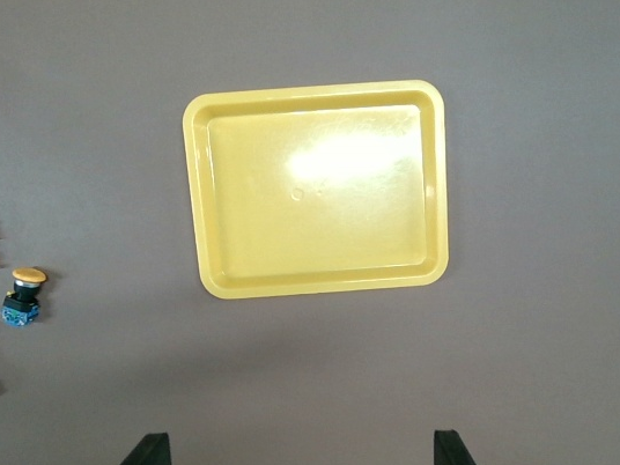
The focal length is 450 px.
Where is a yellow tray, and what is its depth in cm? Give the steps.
Pixel: (318, 182)
Edges: (193, 198), (444, 180)
Size in pixels = √((444 - 193)² + (198 - 180)²) = 252 px
Real size ≈ 32.9 cm
Depth = focal length · real size / size in pixels = 450 · 32.9 / 252 = 58.8 cm
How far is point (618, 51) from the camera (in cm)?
58.2
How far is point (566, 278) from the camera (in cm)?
63.1
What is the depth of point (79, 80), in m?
0.579
